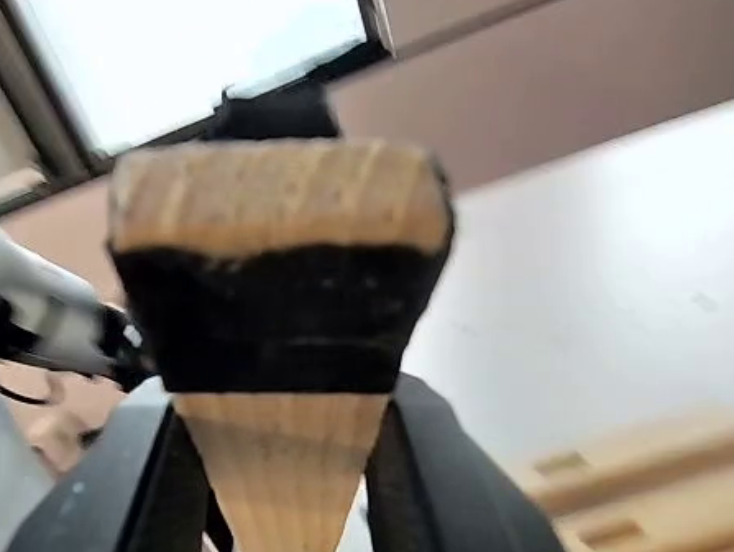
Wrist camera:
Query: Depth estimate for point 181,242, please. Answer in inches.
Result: Point 181,242 sits 2.1in from the camera.
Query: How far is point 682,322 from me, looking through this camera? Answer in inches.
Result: The depth of point 682,322 is 16.7in.
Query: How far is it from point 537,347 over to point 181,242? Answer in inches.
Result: Straight-line distance, point 537,347 to point 181,242: 17.0in.
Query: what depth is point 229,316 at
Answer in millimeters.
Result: Looking through the camera, point 229,316 is about 58mm away.
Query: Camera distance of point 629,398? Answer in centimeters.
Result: Point 629,398 lies at roughly 37.0cm from the camera.
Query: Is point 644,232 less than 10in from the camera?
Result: No
